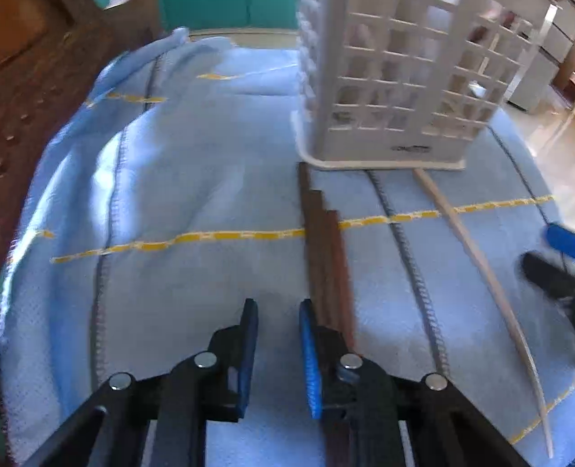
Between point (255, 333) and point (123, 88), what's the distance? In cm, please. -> 22 cm.
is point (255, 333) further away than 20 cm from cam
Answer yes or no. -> No.
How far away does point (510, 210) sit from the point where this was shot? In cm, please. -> 17 cm.
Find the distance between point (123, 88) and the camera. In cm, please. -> 18 cm.
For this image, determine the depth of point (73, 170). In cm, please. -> 15 cm.
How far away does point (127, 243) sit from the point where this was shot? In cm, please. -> 13 cm.
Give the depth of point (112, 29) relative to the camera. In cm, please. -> 12 cm.
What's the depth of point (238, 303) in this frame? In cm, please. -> 12 cm.
